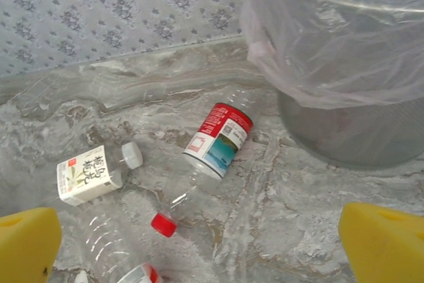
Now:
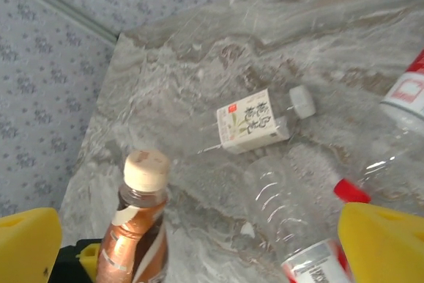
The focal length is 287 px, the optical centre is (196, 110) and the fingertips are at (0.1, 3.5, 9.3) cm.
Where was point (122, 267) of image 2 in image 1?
out of view
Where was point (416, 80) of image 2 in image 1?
[200, 137]
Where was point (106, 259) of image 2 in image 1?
out of view
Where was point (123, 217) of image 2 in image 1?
out of view
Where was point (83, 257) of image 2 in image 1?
out of view
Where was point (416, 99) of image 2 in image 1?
[199, 149]
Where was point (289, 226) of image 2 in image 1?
[114, 258]
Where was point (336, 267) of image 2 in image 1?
out of view
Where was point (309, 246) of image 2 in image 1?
[128, 272]
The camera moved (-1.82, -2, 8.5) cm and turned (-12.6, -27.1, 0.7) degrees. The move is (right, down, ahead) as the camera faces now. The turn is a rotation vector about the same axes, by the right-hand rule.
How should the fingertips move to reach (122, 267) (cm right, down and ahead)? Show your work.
Match in image 1: out of view, so can't triangulate
Depth ≈ 21.1 cm
Right of the camera ≈ -5.5 cm
Down from the camera ≈ 11.7 cm
From the fingertips = (right, down, depth) − fingertips = (-5.5, 11.7, 21.1) − (0.1, 3.5, 9.3) = (-5.6, 8.2, 11.8) cm
If I closed now, would that point be between the fingertips? no
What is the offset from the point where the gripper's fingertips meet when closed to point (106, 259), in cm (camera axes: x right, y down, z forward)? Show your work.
Match in image 1: out of view, so can't triangulate
Depth ≈ 21.8 cm
Right of the camera = (x − centre x) × depth / focal length = (106 − 196) × 21.8 / 287 = -6.8 cm
Down from the camera = (y − centre y) × depth / focal length = (259 − 110) × 21.8 / 287 = 11.3 cm
From the fingertips = (right, down, depth) − fingertips = (-6.8, 11.3, 21.8) − (0.1, 3.5, 9.3) = (-6.9, 7.8, 12.5) cm
If I closed now, would that point be between the fingertips? no
